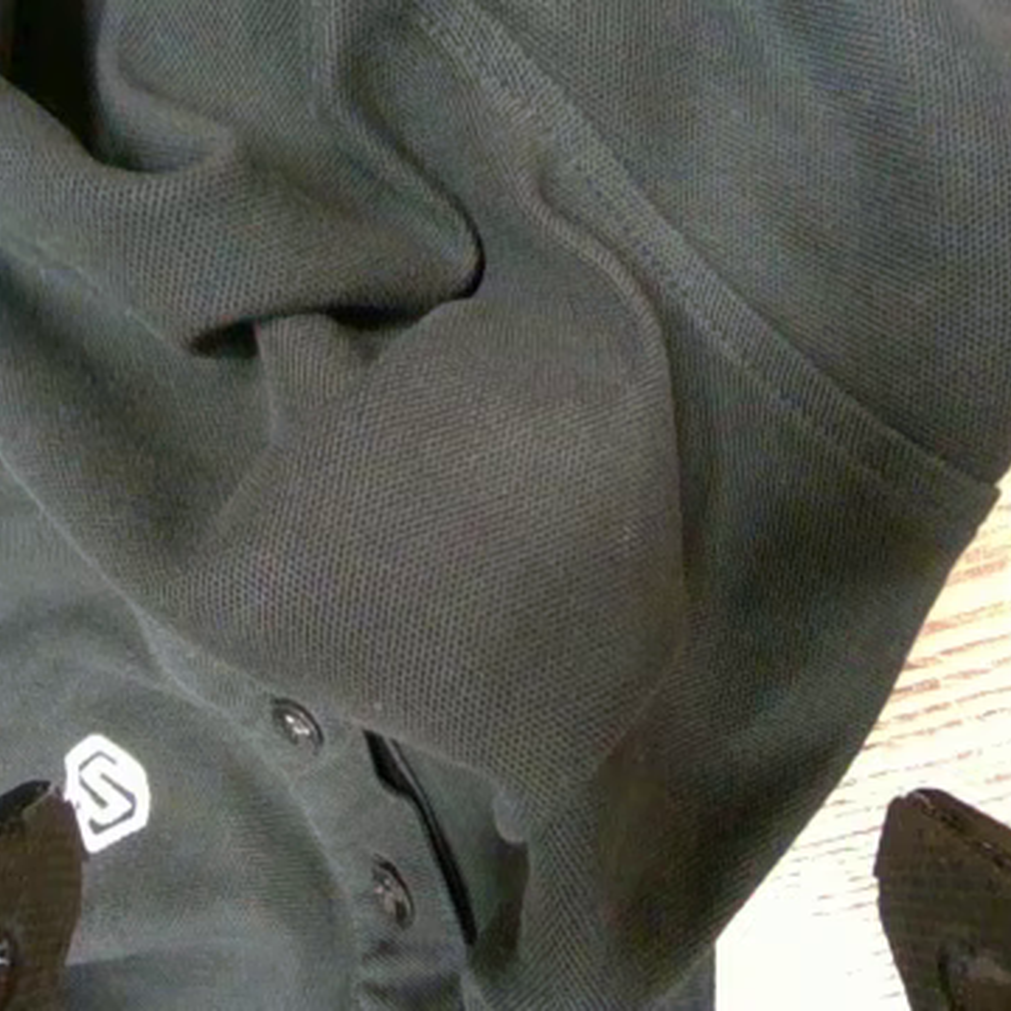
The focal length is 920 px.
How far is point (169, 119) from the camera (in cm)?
15.7
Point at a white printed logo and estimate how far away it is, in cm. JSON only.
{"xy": [108, 782], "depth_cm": 19.3}
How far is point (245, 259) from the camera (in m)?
0.153
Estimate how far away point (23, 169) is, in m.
0.155
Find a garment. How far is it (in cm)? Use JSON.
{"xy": [369, 439], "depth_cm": 14.4}
